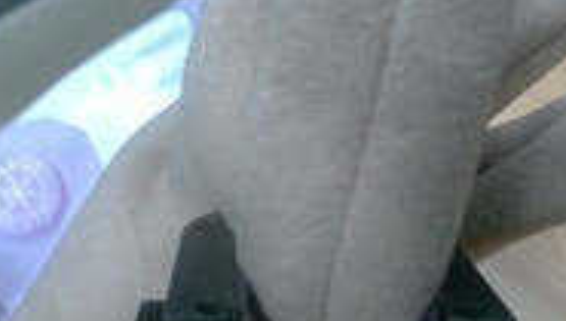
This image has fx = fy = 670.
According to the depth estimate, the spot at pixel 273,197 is 8 cm from the camera.
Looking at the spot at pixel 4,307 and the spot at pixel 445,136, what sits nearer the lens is the spot at pixel 445,136.
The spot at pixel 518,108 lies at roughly 33 cm from the camera.
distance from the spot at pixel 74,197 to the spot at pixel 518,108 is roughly 21 cm
